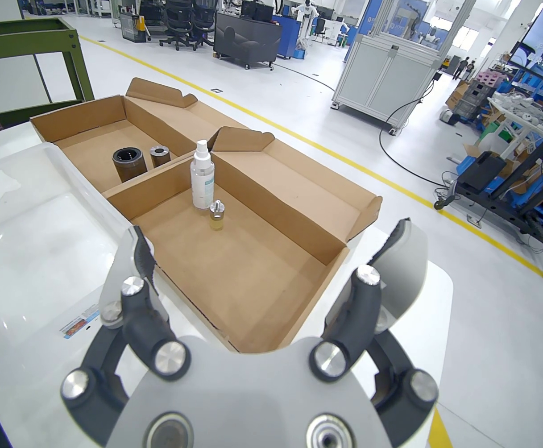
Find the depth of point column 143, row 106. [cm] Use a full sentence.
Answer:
Looking through the camera, point column 143, row 106 is about 49.5 centimetres away.
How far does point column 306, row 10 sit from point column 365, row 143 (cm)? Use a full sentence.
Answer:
A straight line from point column 365, row 143 to point column 306, row 10 would be 476.3 centimetres long.
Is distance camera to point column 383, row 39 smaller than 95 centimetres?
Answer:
no
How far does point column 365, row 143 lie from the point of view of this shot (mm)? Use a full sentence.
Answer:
Along the camera's viewing axis, point column 365, row 143 is 2263 millimetres out.
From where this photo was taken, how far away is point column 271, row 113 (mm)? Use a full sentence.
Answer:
The distance between the lens and point column 271, row 113 is 2238 millimetres.
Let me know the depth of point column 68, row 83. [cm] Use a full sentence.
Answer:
In camera coordinates, point column 68, row 83 has a depth of 178.8 centimetres.
